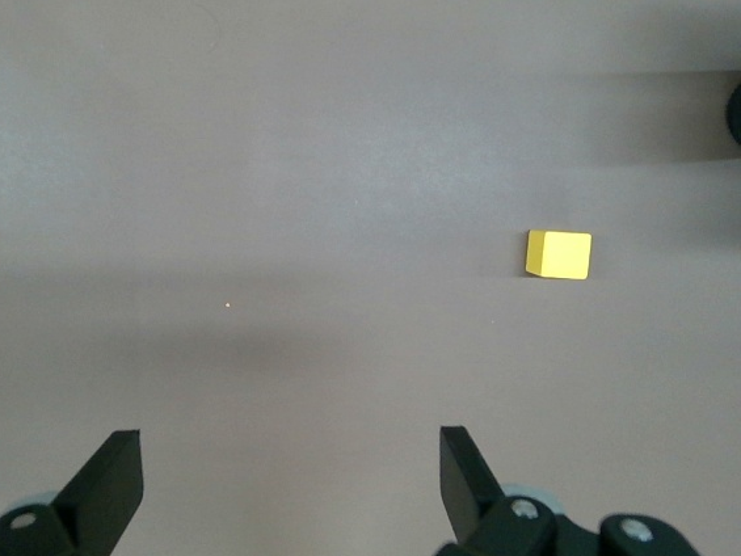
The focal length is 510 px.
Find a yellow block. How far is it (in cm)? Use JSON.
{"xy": [559, 253], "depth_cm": 54.0}
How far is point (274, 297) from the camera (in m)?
0.60
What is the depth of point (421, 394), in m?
0.61
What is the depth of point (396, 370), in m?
0.61
